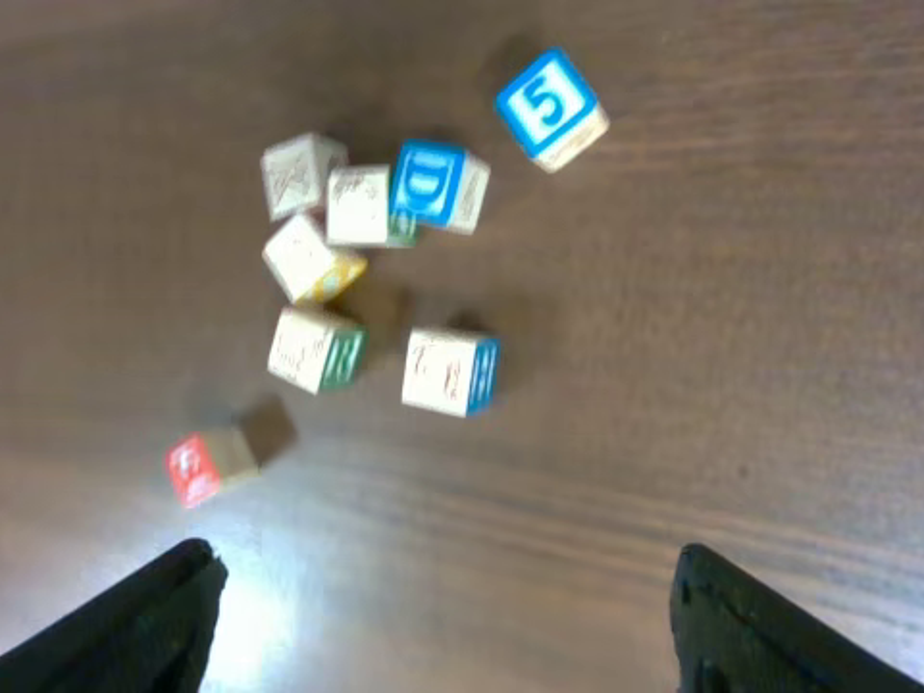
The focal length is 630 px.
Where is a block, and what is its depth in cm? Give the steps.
Location: (551, 112)
Endpoints: (524, 73), (580, 151)
Apparent size = sqrt((580 - 524)^2 + (151 - 73)^2) = 96 px
Physical size ≈ 3.8 cm
Distance = focal length * physical size / apparent size = 630 * 3.8 / 96 = 24.9 cm
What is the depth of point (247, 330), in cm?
34.3
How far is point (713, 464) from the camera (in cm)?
25.1
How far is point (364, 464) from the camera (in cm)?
31.8
